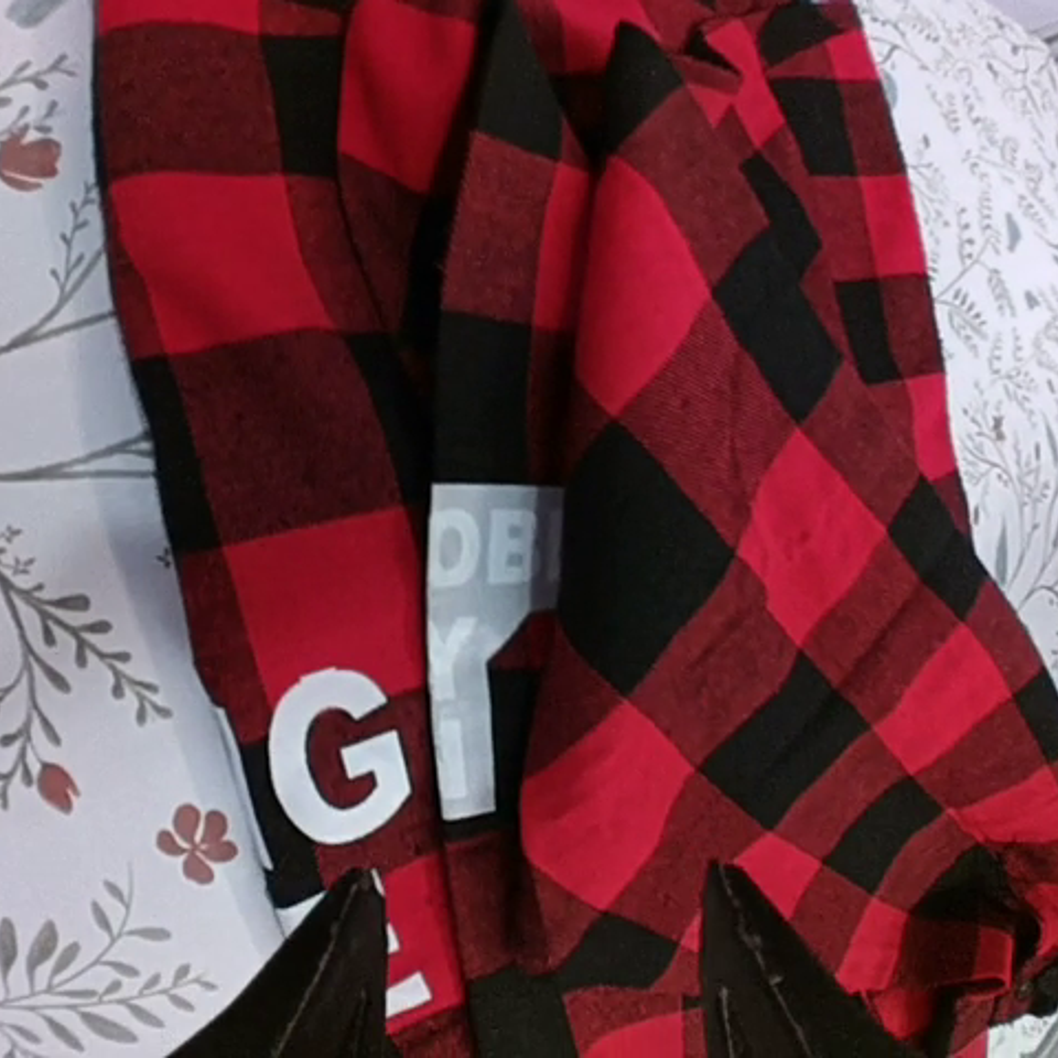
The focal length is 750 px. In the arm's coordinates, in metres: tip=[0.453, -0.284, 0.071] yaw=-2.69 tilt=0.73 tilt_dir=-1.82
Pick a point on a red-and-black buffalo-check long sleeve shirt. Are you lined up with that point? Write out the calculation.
Red-and-black buffalo-check long sleeve shirt: pixel (589, 594)
Where the gripper would land if it went straight down: (395, 793)
Gap right in the picture ≈ 0.032 m
Gap up in the picture ≈ 0.042 m
Picture right, in the arm's axes = (cos(yaw), sin(yaw)) = (cos(-2.69), sin(-2.69)) = (-0.900, -0.436)
Picture up, in the arm's axes = (-sin(yaw), cos(yaw)) = (0.436, -0.900)
Move = gap right × picture right + gap up × picture up = 0.032 × (-0.900, -0.436) + 0.042 × (0.436, -0.900) = (-0.010, -0.052) m
Goal = tip + move = (0.453, -0.284) + (-0.010, -0.052) = (0.443, -0.336) m
Distance to move = √((-0.010)² + (-0.052)²) = 0.053 m
Lined up (within 0.02 m)? 0.053 ≥ 0.02, so no
